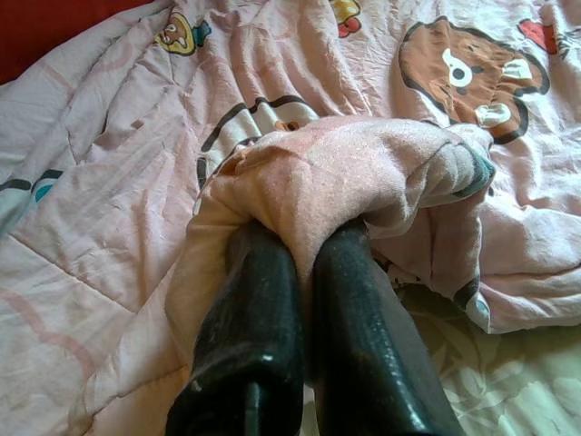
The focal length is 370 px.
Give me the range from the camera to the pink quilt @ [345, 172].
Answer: Roughly 7.9cm.
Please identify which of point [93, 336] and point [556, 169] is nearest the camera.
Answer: That's point [93, 336].
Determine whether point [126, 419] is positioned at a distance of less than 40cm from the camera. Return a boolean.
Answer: True
